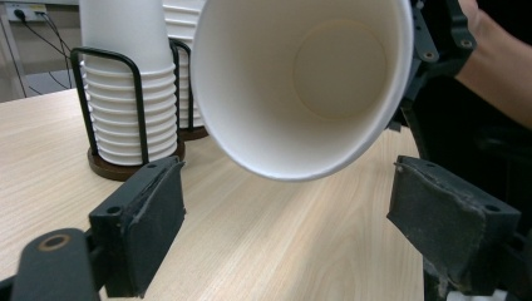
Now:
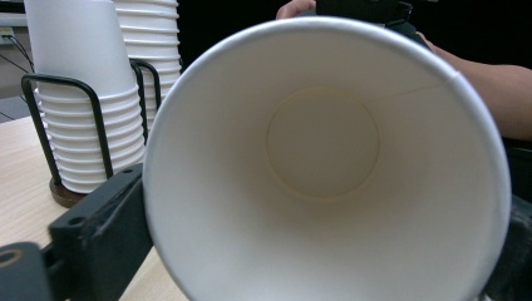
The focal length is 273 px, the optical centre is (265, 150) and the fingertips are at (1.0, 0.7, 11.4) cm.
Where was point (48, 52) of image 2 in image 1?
[96, 26]
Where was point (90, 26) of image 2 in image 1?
[137, 4]
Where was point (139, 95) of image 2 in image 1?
[175, 75]
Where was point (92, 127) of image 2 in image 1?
[132, 101]
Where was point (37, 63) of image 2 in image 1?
[85, 36]
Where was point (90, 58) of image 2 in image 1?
[135, 34]
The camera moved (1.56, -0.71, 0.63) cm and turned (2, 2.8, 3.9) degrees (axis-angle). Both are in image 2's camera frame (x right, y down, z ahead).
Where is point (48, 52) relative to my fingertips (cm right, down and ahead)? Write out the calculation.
Match in image 1: (96, 26)
Lens distortion: small
With the camera's turn undone = (96, 26) rotated by (-2, -2.8, -3.9) degrees = (72, 46)
Parallax in x = 72 − 48 = 24 px
Pixels from centre = 72 − 265 = -193 px
Depth = (focal length × move right − pixels from centre × move ahead) ÷ parallax = (273 × 1.56 − (-193) × 0.63) ÷ 24 = (425.88 − (-121.59)) ÷ 24 = 547.47 ÷ 24 = 22.8 cm
Right of the camera ≈ -18.4 cm
Down from the camera ≈ -8.4 cm
From the fingertips = (right, down, depth) − fingertips = (-18.4, -8.4, 22.8) − (1.0, 0.7, 11.4) = (-19.4, -9.1, 11.4) cm
Between the fingers? no
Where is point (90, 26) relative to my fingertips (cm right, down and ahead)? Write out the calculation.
Match in image 1: (137, 4)
Lens distortion: small
With the camera's turn undone = (137, 4) rotated by (-2, -2.8, -3.9) degrees = (113, 22)
Parallax in x = 113 − 90 = 23 px
Pixels from centre = 113 − 265 = -152 px
Depth = (focal length × move right − pixels from centre × move ahead) ÷ parallax = (273 × 1.56 − (-152) × 0.63) ÷ 23 = (425.88 − (-95.76)) ÷ 23 = 521.64 ÷ 23 = 22.7 cm
Right of the camera ≈ -14.7 cm
Down from the camera ≈ -10.4 cm
From the fingertips = (right, down, depth) − fingertips = (-14.7, -10.4, 22.7) − (1.0, 0.7, 11.4) = (-15.7, -11.1, 11.3) cm
Between the fingers? no
